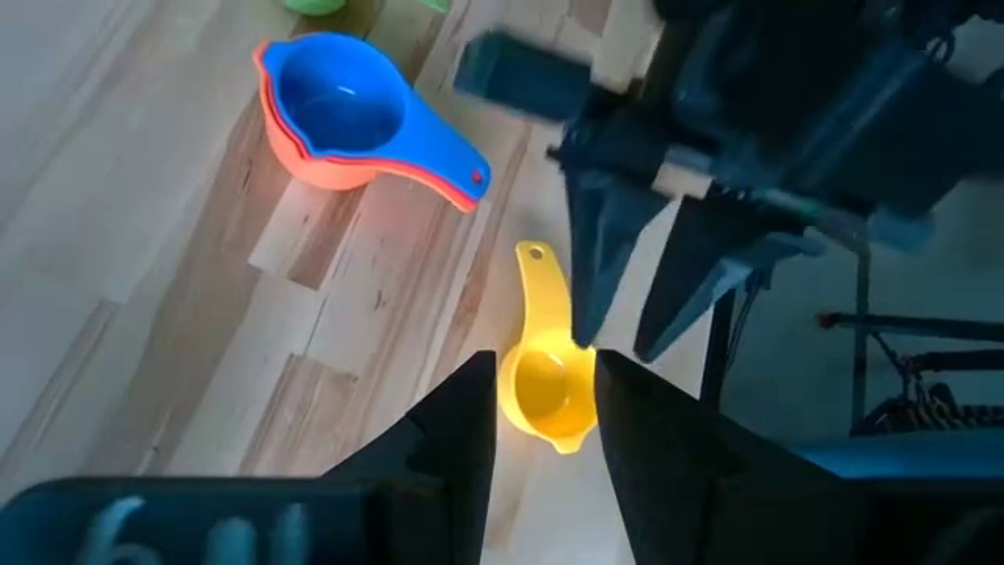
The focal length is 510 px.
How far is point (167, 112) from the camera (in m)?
0.304
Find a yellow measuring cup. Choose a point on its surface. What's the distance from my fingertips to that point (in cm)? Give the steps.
Where the fingertips would meet: pixel (552, 376), depth ≈ 11.0 cm
Yellow measuring cup: pixel (545, 375), depth ≈ 37.0 cm
Forward = object depth − fingertip depth = 37.0 − 11.0 = 26.0 cm
Right of the fingertips ≈ 1.9 cm
Down from the fingertips ≈ 4.5 cm
Distance = √(forward² + right² + down²) = √(26.0² + 1.9² + 4.5²) = 26.5 cm
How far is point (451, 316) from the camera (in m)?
0.354
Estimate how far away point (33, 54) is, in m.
0.282
